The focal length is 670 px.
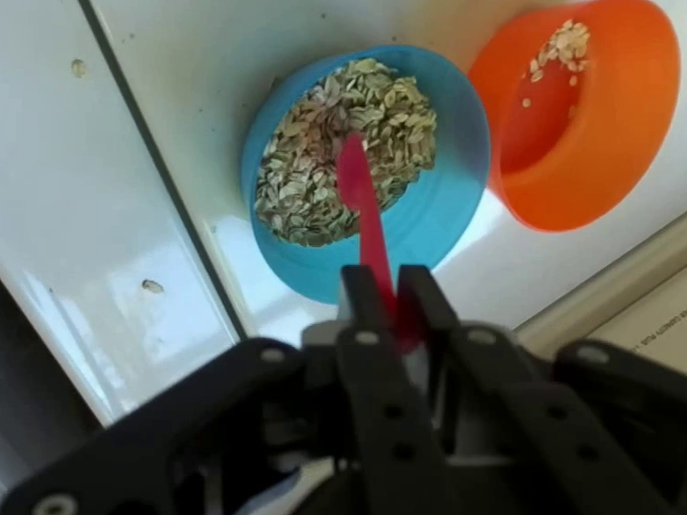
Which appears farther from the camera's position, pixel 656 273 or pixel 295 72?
pixel 656 273

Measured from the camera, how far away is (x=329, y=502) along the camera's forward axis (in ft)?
0.295

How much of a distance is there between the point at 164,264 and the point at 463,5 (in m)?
0.193

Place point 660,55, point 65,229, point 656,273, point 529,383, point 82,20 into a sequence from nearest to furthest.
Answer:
point 529,383 < point 82,20 < point 65,229 < point 660,55 < point 656,273

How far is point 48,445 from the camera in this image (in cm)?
47.5

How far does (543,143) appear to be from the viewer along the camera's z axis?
398mm

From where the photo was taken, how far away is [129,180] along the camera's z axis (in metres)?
0.283

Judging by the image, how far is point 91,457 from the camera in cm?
9.1

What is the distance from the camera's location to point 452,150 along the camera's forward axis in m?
0.326

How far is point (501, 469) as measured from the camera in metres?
0.100

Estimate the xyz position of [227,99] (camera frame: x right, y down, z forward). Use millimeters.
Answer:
(-52, -70, 291)

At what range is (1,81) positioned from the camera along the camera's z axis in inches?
9.43

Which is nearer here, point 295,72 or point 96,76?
point 96,76

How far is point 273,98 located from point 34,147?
0.336ft

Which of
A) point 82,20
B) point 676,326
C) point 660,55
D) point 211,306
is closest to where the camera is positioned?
point 82,20

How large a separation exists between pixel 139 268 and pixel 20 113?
0.292 ft

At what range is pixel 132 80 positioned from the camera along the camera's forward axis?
266mm

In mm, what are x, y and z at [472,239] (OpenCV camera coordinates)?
(75, -11, 412)

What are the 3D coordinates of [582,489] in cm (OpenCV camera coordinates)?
(2.8, 2.8, 8.6)

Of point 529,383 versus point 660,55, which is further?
point 660,55

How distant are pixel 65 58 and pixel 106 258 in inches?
3.54

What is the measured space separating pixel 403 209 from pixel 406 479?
0.881 feet

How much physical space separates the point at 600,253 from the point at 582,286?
26 millimetres
